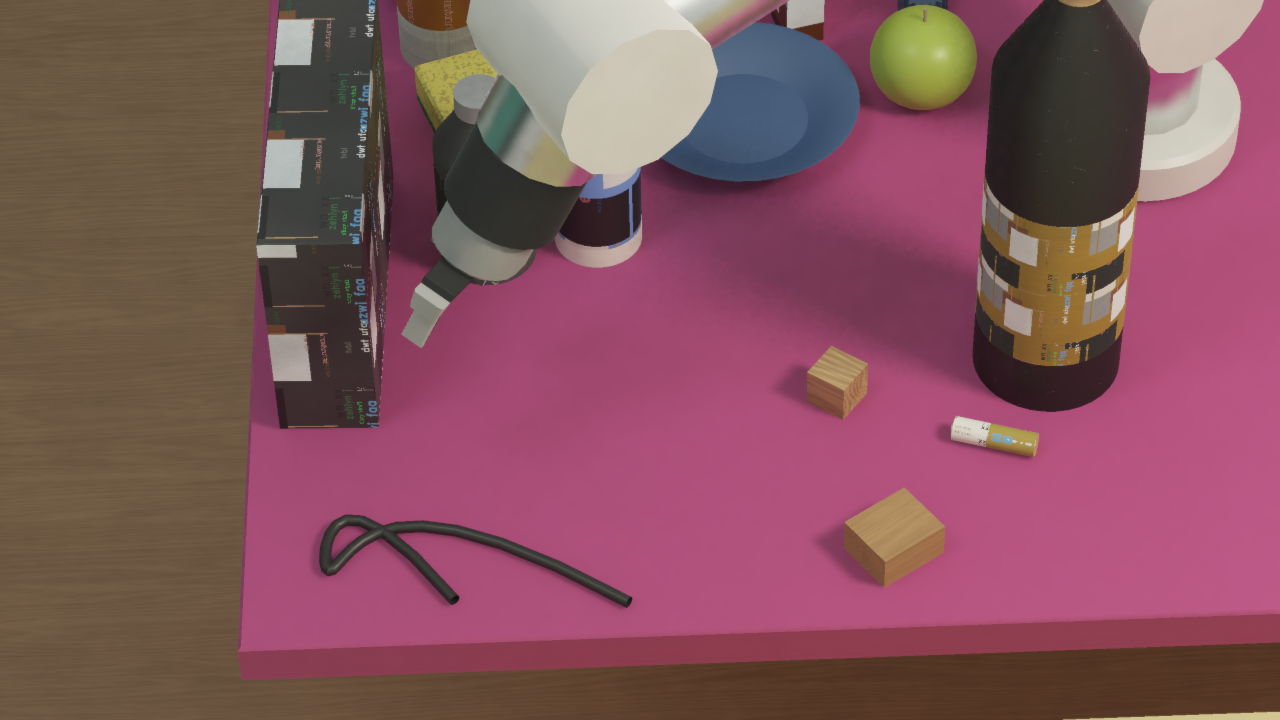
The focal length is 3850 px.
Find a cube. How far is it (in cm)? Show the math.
Pixel: (837, 382)
Edge pixels: (823, 409), (850, 355)
Apparent size = √((850 - 823)² + (409 - 355)²) = 60 px
Real size ≈ 3.5 cm
Depth = focal length × real size / apparent size = 3850 × 3.5 / 60 = 224.6 cm
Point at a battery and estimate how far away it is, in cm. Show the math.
Pixel: (994, 436)
Edge pixels: (951, 427), (1037, 445)
Apparent size = √((1037 - 951)² + (445 - 427)²) = 88 px
Real size ≈ 5.1 cm
Depth = focal length × real size / apparent size = 3850 × 5.1 / 88 = 223.1 cm
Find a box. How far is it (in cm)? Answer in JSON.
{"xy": [326, 214], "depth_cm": 218.5}
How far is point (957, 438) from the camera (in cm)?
226.2
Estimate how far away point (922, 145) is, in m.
2.440
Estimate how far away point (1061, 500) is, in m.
2.237
